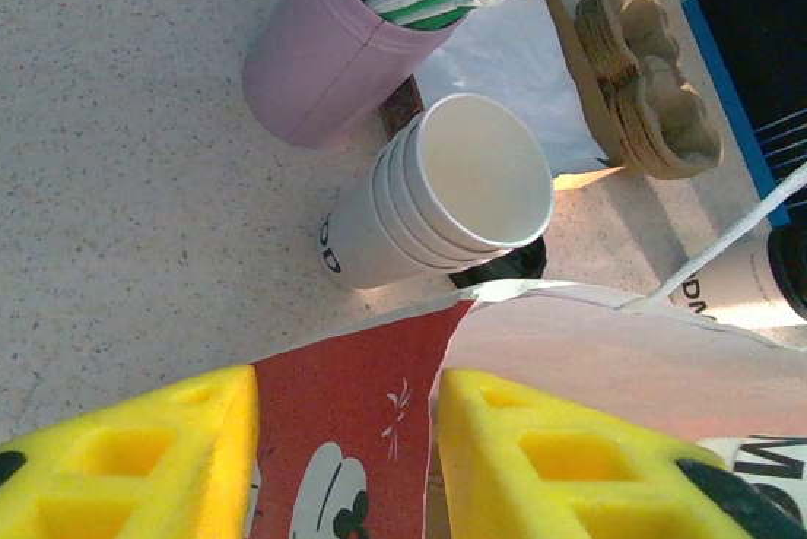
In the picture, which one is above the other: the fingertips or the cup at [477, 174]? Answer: the cup at [477, 174]
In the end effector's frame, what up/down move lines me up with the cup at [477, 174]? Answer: down 2.8 in
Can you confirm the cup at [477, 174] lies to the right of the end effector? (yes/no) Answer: yes
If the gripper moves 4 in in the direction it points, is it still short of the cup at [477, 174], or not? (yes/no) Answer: yes
